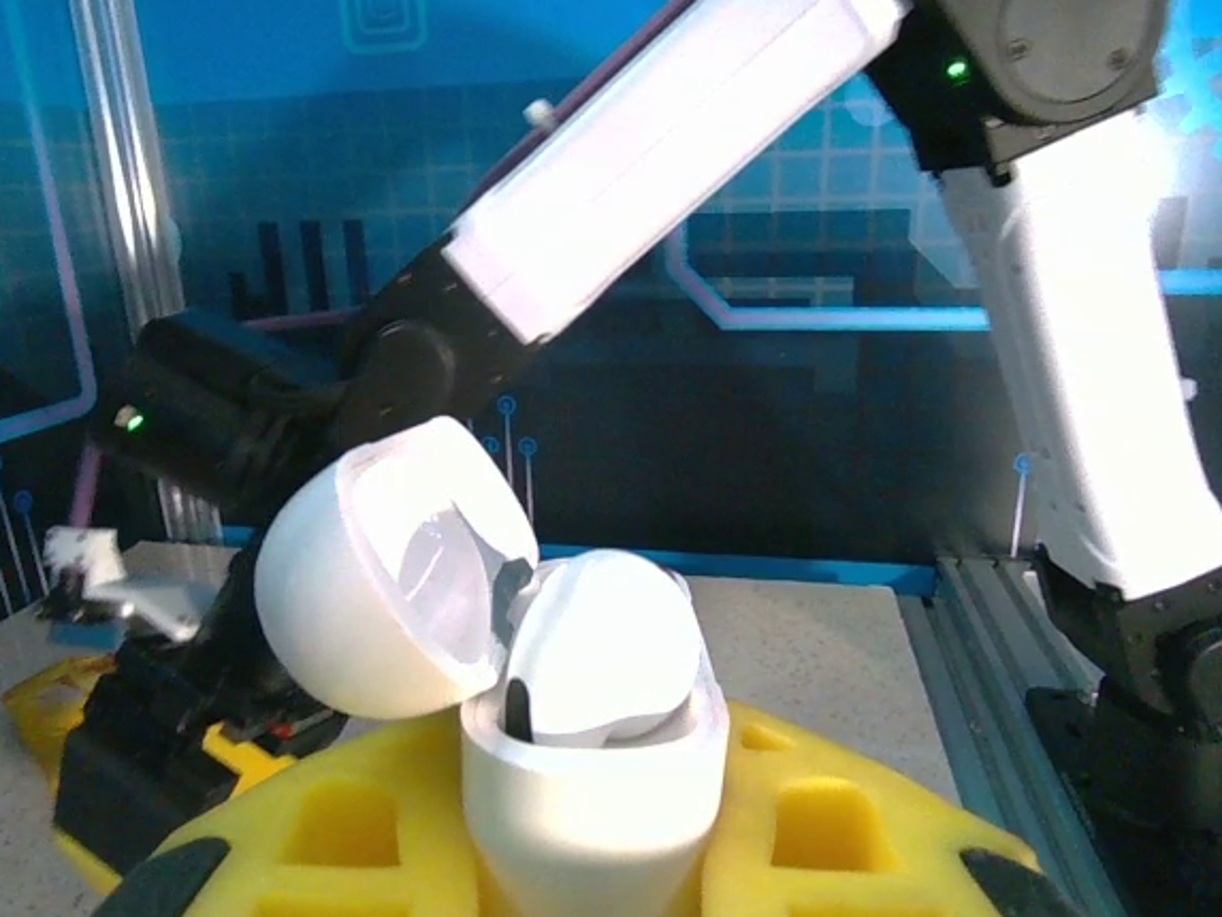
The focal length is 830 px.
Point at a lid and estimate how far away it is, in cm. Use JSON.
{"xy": [380, 564], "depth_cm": 5.8}
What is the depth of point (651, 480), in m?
0.75
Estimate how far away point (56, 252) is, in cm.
70.7
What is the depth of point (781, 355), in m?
0.70
